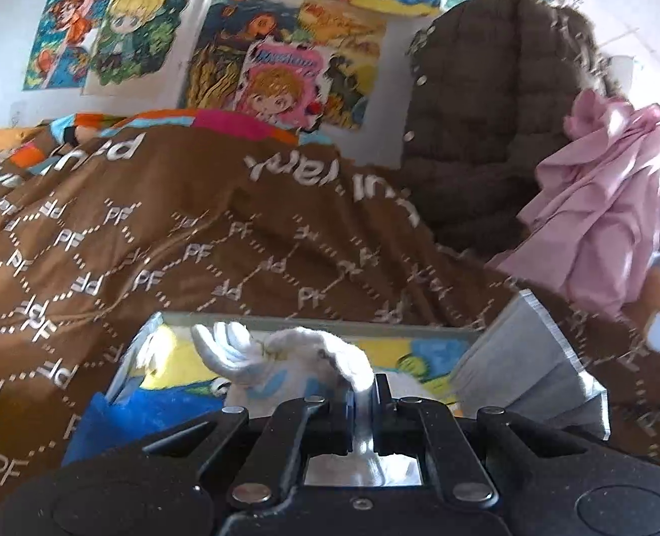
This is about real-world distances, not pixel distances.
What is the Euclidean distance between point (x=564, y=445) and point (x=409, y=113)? roughly 851 mm
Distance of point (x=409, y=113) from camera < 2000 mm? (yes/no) yes
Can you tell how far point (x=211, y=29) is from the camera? It's roughly 862 mm from the lens.
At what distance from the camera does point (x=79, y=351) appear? Around 286 mm.
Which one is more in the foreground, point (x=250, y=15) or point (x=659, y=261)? I'd say point (x=659, y=261).
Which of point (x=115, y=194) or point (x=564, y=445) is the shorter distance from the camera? The nearer one is point (x=564, y=445).
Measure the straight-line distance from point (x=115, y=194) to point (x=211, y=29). Roughly 695 mm.
